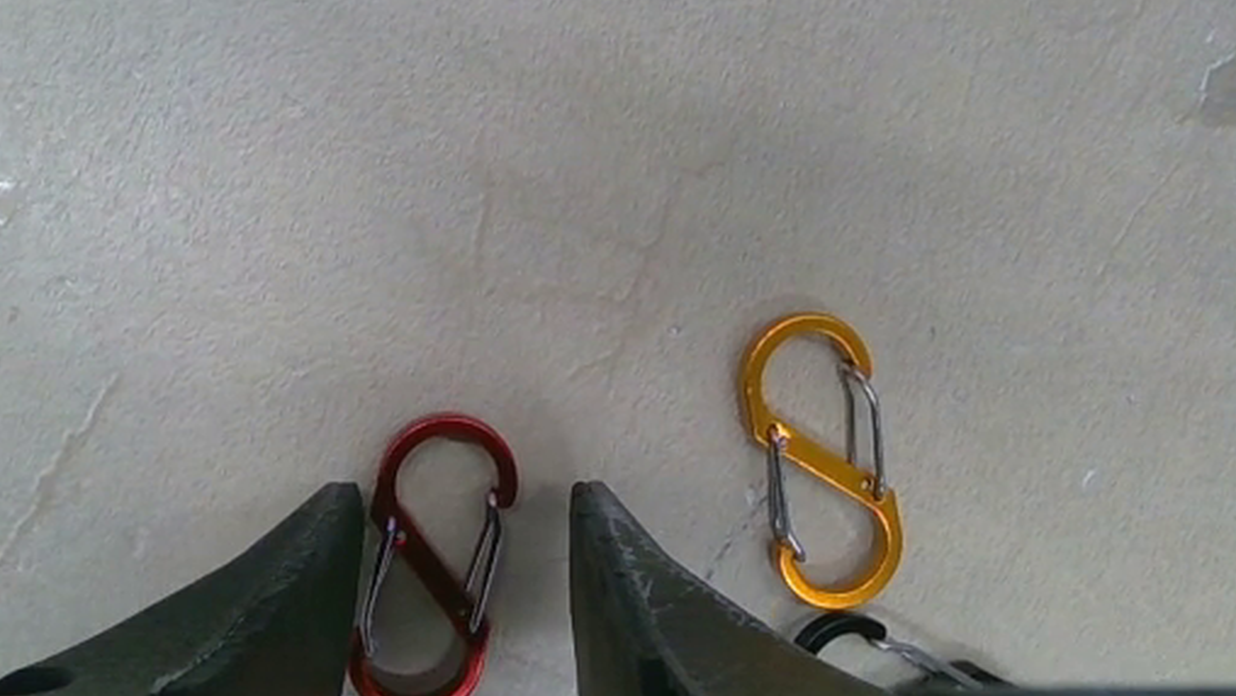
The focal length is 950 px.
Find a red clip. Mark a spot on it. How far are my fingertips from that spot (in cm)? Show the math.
Where the fingertips would meet: at (463, 508), depth ≈ 14.8 cm
Red clip: at (424, 694), depth ≈ 15.8 cm
Ahead = object depth − fingertip depth = 15.8 − 14.8 = 1.0 cm
Right of the fingertips ≈ -0.7 cm
Down from the fingertips ≈ 3.3 cm
Distance = √(ahead² + right² + down²) = √(1.0² + (-0.7)² + 3.3²) = 3.5 cm
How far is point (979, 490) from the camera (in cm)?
16.8
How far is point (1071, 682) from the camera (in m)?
0.175
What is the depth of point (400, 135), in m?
0.147
